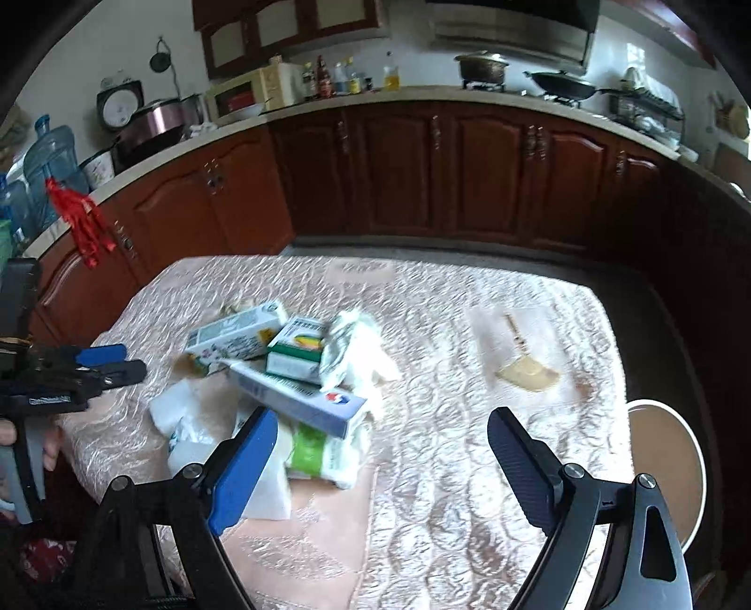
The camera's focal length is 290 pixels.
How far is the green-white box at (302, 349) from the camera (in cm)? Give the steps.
Real size ≈ 4.2 cm
Opposite edges: (268, 345), (321, 352)
Apparent size = √((321 - 268)² + (352 - 345)²) = 53 px
Distance from the camera = focal length · real size / apparent size = 290 · 4.2 / 53 = 23.0 cm
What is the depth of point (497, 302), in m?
0.335
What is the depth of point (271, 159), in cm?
114.8
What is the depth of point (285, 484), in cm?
18.5
